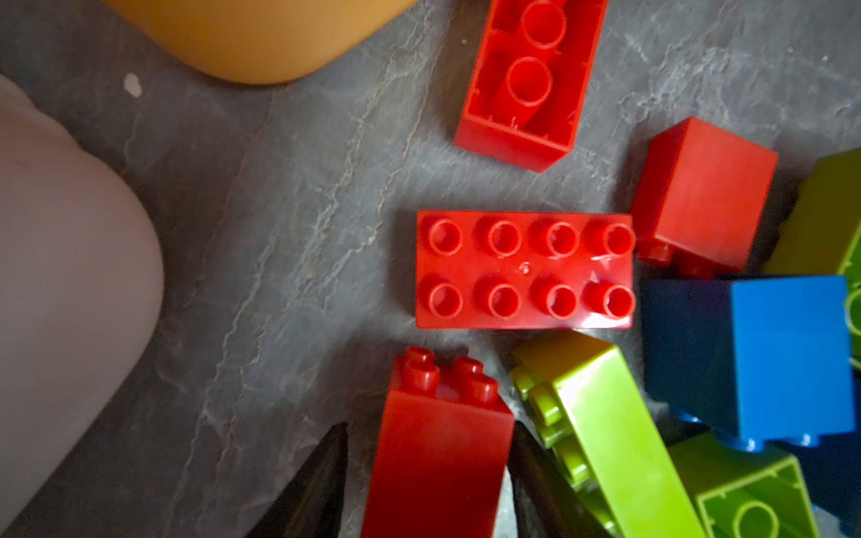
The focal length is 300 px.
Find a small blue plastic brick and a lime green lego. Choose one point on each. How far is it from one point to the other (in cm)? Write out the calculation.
Small blue plastic brick: at (745, 344), depth: about 7.7 cm
Lime green lego: at (572, 378), depth: about 7.5 cm
Difference in the image plane: about 4.6 cm
Depth difference = 7.7 - 7.5 = 0.2 cm
Total distance = sqrt(difference in the image plane^2 + depth difference^2) = sqrt(4.6^2 + 0.2^2) = 4.6 cm
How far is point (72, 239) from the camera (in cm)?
6.3
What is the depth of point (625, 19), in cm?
11.0
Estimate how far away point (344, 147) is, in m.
0.103
